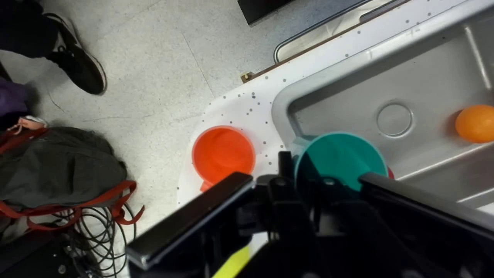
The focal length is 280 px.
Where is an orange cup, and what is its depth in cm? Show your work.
Position in the image: (224, 153)
Opposite edges: (193, 165), (251, 142)
Size in pixels = sqrt((251 - 193)^2 + (165 - 142)^2) = 62 px
Physical size ≈ 5.9 cm
Distance = focal length * physical size / size in pixels = 280 * 5.9 / 62 = 26.6 cm
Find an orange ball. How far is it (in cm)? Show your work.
Position in the image: (474, 124)
Opposite edges: (474, 105), (474, 142)
Size in pixels = 142 - 105 = 37 px
Physical size ≈ 3.9 cm
Distance = focal length * physical size / size in pixels = 280 * 3.9 / 37 = 29.5 cm
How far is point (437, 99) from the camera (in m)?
0.320
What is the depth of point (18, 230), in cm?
91.6
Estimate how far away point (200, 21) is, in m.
0.783
